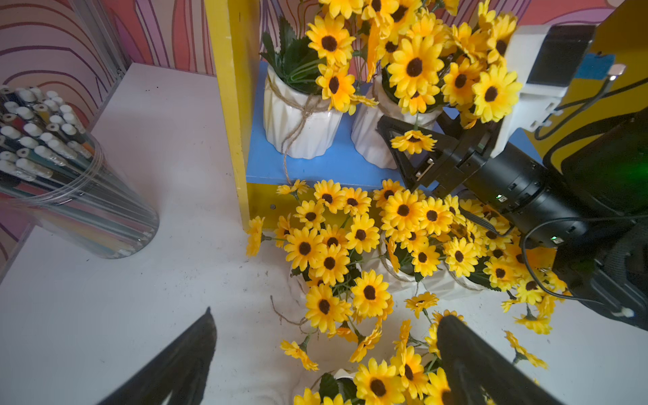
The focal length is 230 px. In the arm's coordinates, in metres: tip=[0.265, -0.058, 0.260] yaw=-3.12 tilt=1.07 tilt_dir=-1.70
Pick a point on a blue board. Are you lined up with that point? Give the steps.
Blue board: at (340, 165)
Going straight down, the gripper lands at: (290, 343)
Gap right in the picture ≈ 0.046 m
Gap up in the picture ≈ 0.179 m
Picture right, in the arm's axes = (cos(yaw), sin(yaw)) = (cos(-3.12), sin(-3.12)) = (-1.000, -0.022)
Picture up, in the arm's axes = (-sin(yaw), cos(yaw)) = (0.022, -1.000)
Move = gap right × picture right + gap up × picture up = 0.046 × (-1.000, -0.022) + 0.179 × (0.022, -1.000) = (-0.042, -0.180) m
Goal = tip + move = (0.265, -0.058) + (-0.042, -0.180) = (0.223, -0.238) m
Length of the move = √((-0.042)² + (-0.180)²) = 0.185 m
Lined up (within 0.02 m)? 0.185 ≥ 0.02, so no
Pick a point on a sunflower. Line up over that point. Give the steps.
Sunflower: at (372, 296)
Going straight down, the gripper lands at: (290, 343)
Gap right in the picture ≈ 0.070 m
Gap up in the picture ≈ 0.035 m
Picture right, in the arm's axes = (cos(yaw), sin(yaw)) = (cos(-3.12), sin(-3.12)) = (-1.000, -0.022)
Picture up, in the arm's axes = (-sin(yaw), cos(yaw)) = (0.022, -1.000)
Move = gap right × picture right + gap up × picture up = 0.070 × (-1.000, -0.022) + 0.035 × (0.022, -1.000) = (-0.069, -0.037) m
Goal = tip + move = (0.265, -0.058) + (-0.069, -0.037) = (0.196, -0.095) m
Length of the move = √((-0.069)² + (-0.037)²) = 0.078 m
Lined up before the move (within 0.02 m)? 0.078 ≥ 0.02, so no
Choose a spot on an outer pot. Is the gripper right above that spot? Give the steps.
Outer pot: at (282, 117)
Going straight down, the gripper lands at: (290, 343)
Gap right in the picture ≈ -0.031 m
Gap up in the picture ≈ 0.181 m
Picture right, in the arm's axes = (cos(yaw), sin(yaw)) = (cos(-3.12), sin(-3.12)) = (-1.000, -0.022)
Picture up, in the arm's axes = (-sin(yaw), cos(yaw)) = (0.022, -1.000)
Move = gap right × picture right + gap up × picture up = -0.031 × (-1.000, -0.022) + 0.181 × (0.022, -1.000) = (0.035, -0.180) m
Goal = tip + move = (0.265, -0.058) + (0.035, -0.180) = (0.300, -0.238) m
Length of the move = √(0.035² + (-0.180)²) = 0.183 m
Lined up (within 0.02 m)? 0.183 ≥ 0.02, so no
